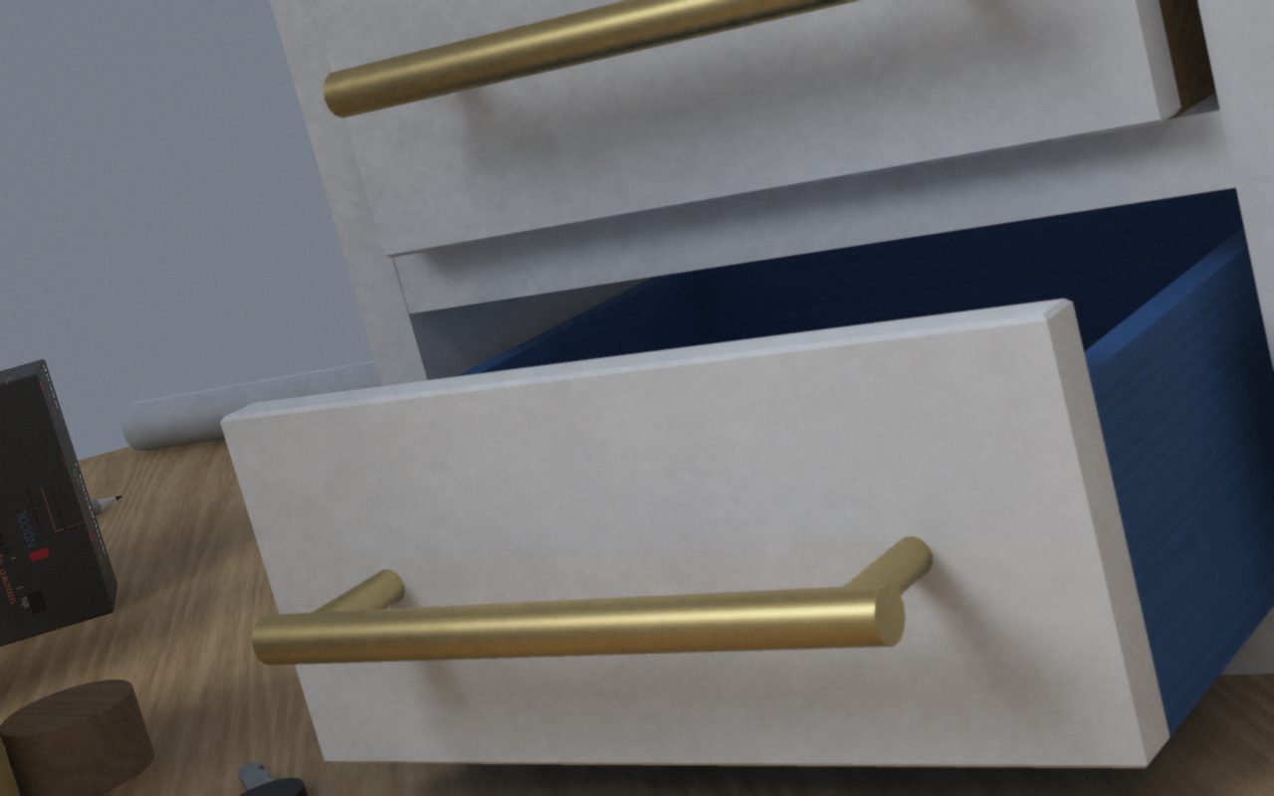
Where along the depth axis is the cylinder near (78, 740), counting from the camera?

Maybe 598 mm.

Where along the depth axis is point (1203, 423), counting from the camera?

Maybe 446 mm.

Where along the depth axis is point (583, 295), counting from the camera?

Maybe 638 mm.

